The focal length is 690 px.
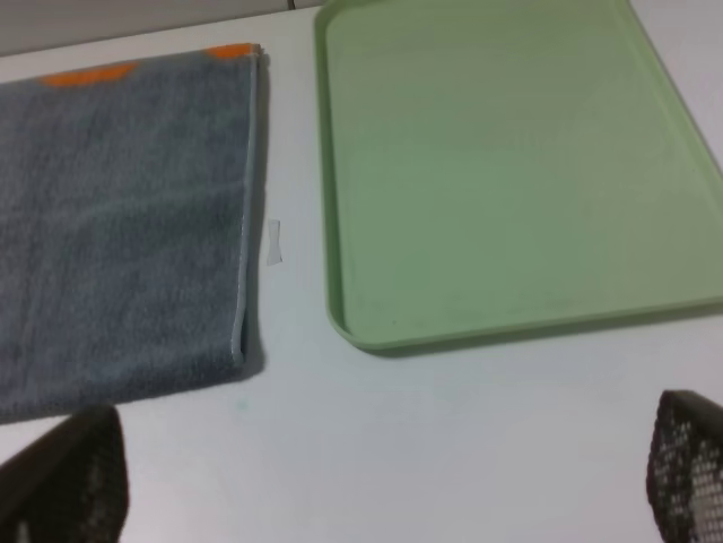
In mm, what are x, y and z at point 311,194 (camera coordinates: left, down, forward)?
(38, -58, 507)

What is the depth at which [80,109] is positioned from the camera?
58.5 cm

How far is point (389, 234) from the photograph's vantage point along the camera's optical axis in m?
0.47

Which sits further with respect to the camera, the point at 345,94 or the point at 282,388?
the point at 345,94

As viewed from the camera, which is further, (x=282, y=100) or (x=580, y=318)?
(x=282, y=100)

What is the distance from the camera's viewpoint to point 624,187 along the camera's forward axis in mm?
473

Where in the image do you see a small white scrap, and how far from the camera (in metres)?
(275, 242), 0.485 metres

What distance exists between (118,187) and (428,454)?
309mm

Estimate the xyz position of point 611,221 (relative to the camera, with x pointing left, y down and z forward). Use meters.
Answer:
(-0.164, -0.034, 0.458)

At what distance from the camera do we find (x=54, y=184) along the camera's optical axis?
1.750 feet

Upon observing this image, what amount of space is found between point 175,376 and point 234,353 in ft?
0.13

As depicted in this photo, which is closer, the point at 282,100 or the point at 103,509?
the point at 103,509

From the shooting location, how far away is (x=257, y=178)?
1.719 feet

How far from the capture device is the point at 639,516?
351 mm

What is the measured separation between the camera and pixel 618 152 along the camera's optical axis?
0.49 m

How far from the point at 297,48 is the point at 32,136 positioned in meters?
0.23

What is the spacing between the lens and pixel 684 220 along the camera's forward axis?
1.482ft

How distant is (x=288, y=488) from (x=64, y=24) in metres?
0.48
